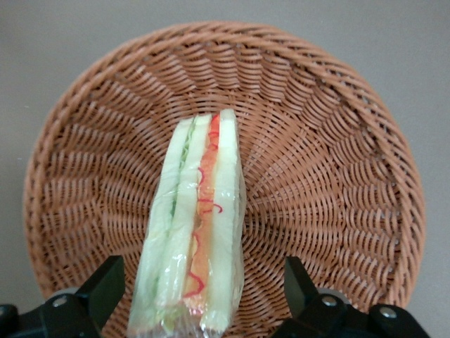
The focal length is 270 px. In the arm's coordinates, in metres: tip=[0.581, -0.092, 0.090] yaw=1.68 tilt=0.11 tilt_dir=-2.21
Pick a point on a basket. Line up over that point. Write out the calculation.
Basket: at (333, 182)
Going straight down, the gripper lands at: (206, 260)
Error right in the picture ~ 0.097 m
Error up in the picture ~ 0.037 m
Picture right, in the arm's axes = (cos(yaw), sin(yaw)) = (cos(1.68), sin(1.68)) = (-0.109, 0.994)
Picture up, in the arm's axes = (-sin(yaw), cos(yaw)) = (-0.994, -0.109)
Move = error right * picture right + error up * picture up = 0.097 * (-0.109, 0.994) + 0.037 * (-0.994, -0.109) = (-0.047, 0.092) m
New position = tip + move = (0.581, -0.092) + (-0.047, 0.092) = (0.534, 0.000) m
Distance to move = sqrt((-0.047)**2 + 0.092**2) = 0.103 m
Lined up before the move (within 0.02 m)? 0.103 >= 0.02, so no
